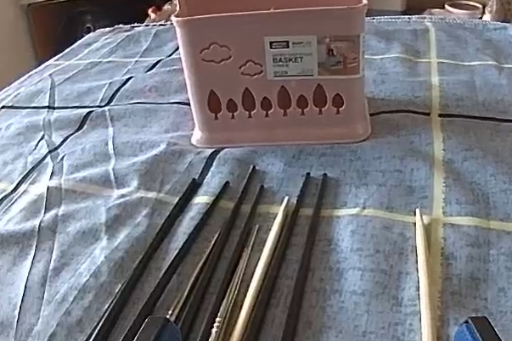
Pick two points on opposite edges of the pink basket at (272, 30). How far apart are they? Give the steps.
Real span ~ 13.7 cm
Opposite edges: (181, 52), (361, 45)
Span in the image = sqrt((361 - 181)**2 + (52 - 45)**2) = 180 px
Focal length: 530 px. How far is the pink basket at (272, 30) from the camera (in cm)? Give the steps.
Distance = focal length * real span / span in the image = 530 * 13.7 / 180 = 40.3 cm
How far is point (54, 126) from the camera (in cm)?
47.8
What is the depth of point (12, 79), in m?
1.504
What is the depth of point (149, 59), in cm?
63.4
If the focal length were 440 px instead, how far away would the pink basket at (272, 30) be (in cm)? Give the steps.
Distance = focal length * real span / span in the image = 440 * 13.7 / 180 = 33.5 cm
